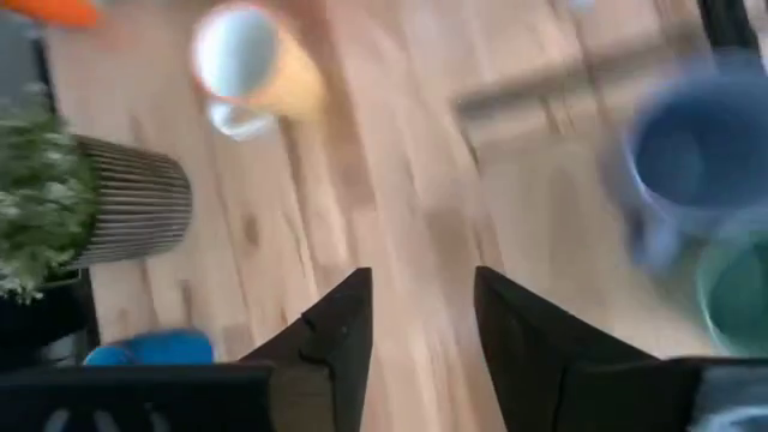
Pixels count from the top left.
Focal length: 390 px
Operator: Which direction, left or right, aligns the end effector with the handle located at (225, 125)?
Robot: To center on the handle located at (225, 125), the arm must translate left.
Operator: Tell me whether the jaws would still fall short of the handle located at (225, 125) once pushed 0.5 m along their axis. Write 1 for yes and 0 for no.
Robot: 0
